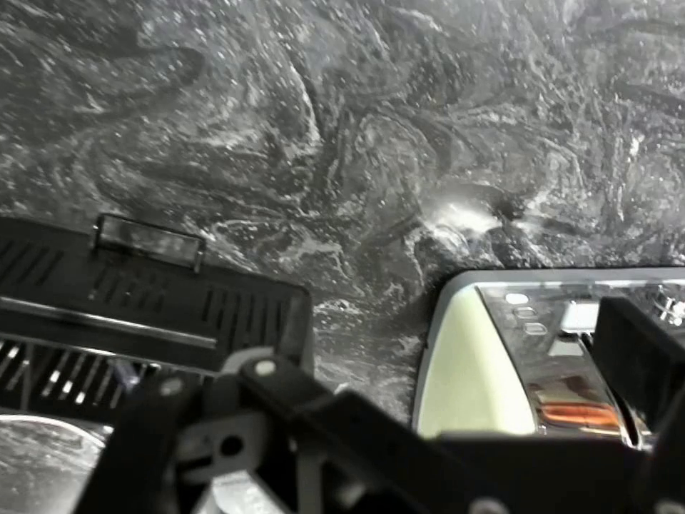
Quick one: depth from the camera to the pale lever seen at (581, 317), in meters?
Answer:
0.345m
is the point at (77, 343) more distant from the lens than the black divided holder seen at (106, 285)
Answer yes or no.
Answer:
no
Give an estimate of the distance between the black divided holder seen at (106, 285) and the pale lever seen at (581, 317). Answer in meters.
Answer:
0.309m
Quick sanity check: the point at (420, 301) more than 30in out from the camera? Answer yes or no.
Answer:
no
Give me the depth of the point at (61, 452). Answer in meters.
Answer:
0.483m
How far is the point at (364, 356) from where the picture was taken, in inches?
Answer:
17.9in
